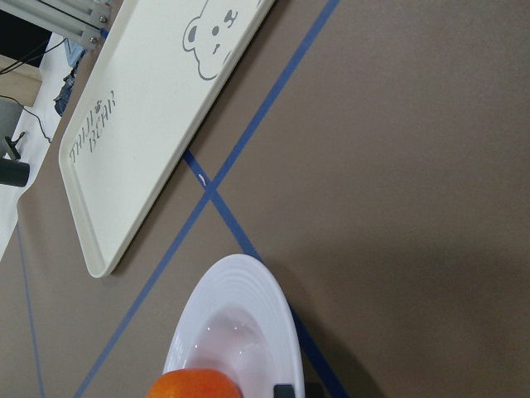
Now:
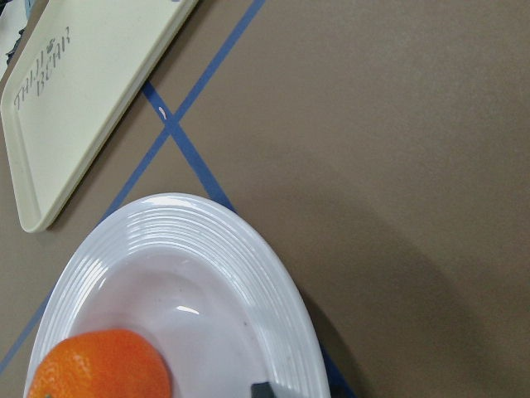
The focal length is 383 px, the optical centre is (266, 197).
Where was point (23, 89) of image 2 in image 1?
[77, 144]
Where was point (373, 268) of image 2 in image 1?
[381, 328]
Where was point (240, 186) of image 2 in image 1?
[271, 250]
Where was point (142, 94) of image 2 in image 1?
[183, 160]
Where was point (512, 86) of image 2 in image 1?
[483, 186]
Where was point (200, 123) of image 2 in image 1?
[235, 191]
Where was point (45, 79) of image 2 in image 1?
[96, 137]
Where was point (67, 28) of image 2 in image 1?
[112, 92]
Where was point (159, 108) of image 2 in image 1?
[199, 174]
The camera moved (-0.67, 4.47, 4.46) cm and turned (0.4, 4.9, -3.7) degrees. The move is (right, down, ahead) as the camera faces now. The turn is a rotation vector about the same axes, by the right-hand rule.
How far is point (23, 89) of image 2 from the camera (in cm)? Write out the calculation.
Same point in image 1: (77, 144)
Lens distortion: small
Corrected for the turn = (77, 144) rotated by (-0.4, -4.9, 3.7) degrees = (39, 131)
Disparity in y = 131 - 89 = 42 px
Pixels from centre = 131 - 197 = -66 px
Depth = (focal length * move down - pixels from centre * move ahead) / disparity = (383 * 4.47 - (-66) * 4.46) / 42 = (1712.01 - (-294.36)) / 42 = 2006.37 / 42 = 47.8 cm
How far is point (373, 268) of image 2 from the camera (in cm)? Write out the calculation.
Same point in image 1: (381, 328)
Lens distortion: small
Corrected for the turn = (381, 328) rotated by (-0.4, -4.9, 3.7) degrees = (338, 334)
Disparity in y = 334 - 268 = 66 px
Pixels from centre = 334 - 197 = 137 px
Depth = (focal length * move down - pixels from centre * move ahead) / disparity = (383 * 4.47 - 137 * 4.46) / 66 = (1712.01 - 611.02) / 66 = 1100.99 / 66 = 16.7 cm
